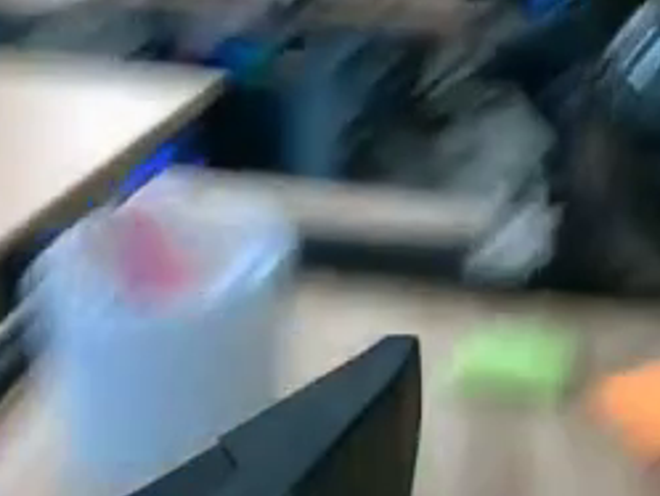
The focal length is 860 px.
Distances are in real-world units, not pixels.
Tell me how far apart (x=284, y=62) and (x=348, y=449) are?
226.5 cm

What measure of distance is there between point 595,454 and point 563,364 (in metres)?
0.094

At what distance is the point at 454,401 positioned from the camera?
56.7cm

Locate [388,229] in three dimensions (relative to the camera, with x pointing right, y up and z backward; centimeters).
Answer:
(5.4, 1.7, -77.5)

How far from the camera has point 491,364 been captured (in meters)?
0.598

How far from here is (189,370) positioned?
454mm

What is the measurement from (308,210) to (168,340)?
385 mm

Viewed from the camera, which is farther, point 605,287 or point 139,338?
point 605,287

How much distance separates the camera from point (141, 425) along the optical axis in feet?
1.537

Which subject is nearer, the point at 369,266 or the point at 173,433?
the point at 173,433

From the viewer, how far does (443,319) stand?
664 millimetres

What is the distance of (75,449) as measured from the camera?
50.5 cm

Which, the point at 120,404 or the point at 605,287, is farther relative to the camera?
the point at 605,287

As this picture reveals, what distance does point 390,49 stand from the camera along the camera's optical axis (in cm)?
236.7

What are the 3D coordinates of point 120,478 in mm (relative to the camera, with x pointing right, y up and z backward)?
(-104, -119, -486)

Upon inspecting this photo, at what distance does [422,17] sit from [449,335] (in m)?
1.546

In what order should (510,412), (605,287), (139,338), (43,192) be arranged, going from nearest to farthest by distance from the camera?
(139,338) < (510,412) < (605,287) < (43,192)

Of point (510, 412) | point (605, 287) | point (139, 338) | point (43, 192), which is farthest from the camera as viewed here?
point (43, 192)

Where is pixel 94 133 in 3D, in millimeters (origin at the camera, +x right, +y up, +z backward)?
(-267, 136, -1105)

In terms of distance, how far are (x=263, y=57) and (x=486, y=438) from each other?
1.901 metres

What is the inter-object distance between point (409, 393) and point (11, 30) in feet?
7.197

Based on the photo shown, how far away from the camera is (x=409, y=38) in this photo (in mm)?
2083

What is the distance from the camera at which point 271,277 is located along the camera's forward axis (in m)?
0.464
